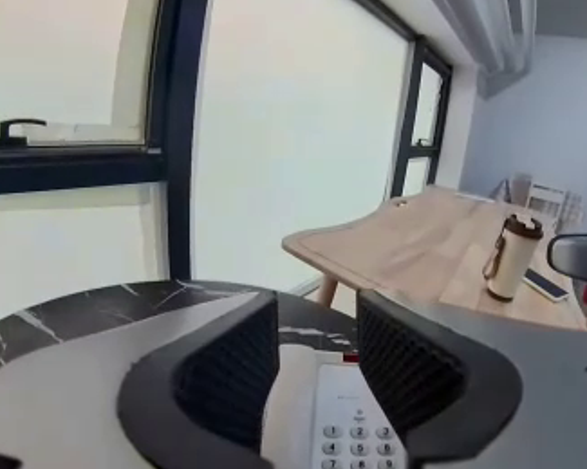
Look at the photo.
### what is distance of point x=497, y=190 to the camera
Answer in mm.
Approx. 2452 millimeters

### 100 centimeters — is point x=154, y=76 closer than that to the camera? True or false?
True

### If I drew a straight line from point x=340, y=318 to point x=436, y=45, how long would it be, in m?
Approx. 2.224 meters

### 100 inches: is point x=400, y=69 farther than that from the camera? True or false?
False

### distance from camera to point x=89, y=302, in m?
Approx. 0.464 meters

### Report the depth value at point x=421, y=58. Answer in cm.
Approx. 158.3 centimeters

